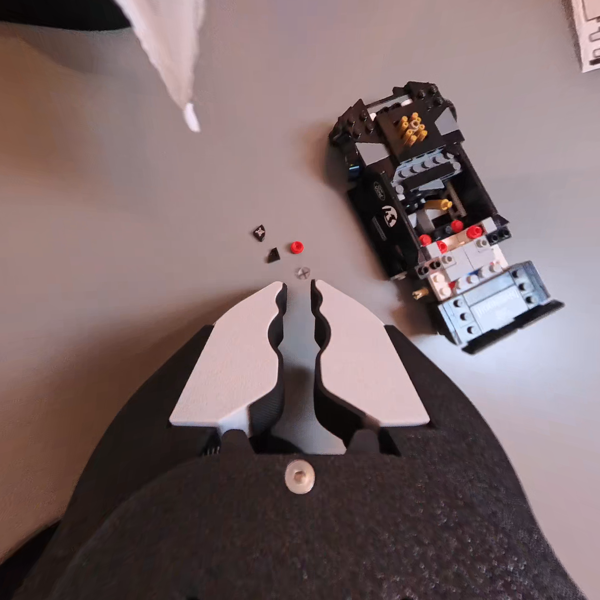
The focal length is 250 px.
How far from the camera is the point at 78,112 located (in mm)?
162

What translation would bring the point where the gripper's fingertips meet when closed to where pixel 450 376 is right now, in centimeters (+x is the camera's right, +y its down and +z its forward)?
(9.6, 5.7, 1.7)

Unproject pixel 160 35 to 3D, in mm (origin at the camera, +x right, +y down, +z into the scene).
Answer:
(-35, -66, 62)

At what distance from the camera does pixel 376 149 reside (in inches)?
5.76

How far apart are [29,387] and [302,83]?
25.5 cm

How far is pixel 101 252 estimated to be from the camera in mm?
153

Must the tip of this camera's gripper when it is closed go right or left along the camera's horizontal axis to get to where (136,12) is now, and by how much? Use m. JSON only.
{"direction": "left", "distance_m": 0.039}

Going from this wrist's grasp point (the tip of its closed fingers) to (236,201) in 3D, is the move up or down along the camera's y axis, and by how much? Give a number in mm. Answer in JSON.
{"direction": "up", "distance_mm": 56}

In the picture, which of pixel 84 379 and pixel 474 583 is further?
pixel 84 379

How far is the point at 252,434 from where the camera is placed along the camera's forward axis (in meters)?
0.072

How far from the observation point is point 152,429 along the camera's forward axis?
2.43 inches

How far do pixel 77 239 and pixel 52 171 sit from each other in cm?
4.7

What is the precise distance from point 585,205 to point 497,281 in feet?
0.396

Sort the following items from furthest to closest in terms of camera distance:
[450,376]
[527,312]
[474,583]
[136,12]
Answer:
[450,376], [527,312], [136,12], [474,583]

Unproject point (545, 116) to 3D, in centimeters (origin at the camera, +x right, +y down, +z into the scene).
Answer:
(18.6, -13.9, 19.1)

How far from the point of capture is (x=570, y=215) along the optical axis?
0.597ft

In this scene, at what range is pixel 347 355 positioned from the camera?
0.082 metres

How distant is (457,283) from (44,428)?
0.244m

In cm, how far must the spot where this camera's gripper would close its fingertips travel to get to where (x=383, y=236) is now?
6.3

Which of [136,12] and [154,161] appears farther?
[154,161]

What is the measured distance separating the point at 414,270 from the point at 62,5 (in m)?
0.273

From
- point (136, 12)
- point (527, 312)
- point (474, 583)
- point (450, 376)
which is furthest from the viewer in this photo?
point (450, 376)

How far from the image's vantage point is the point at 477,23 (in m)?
0.196

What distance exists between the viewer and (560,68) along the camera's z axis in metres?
0.197

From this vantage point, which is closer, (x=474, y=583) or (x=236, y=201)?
(x=474, y=583)

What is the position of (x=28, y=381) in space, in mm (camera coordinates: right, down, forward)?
(-152, 45, 141)

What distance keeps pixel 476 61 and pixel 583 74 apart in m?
0.089
